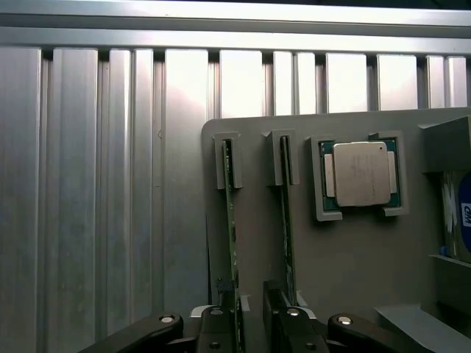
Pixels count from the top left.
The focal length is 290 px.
Scanning the photo from its right edge to its left, does the centre come after or before the square silver processor chip at (360, 162)?
(A) before
(B) after
(B)
Suppose the arm on whichever side of the frame is closer handles the grey holder plate at (363, 261). Is that the left-side arm?
(A) yes
(B) no
(B)
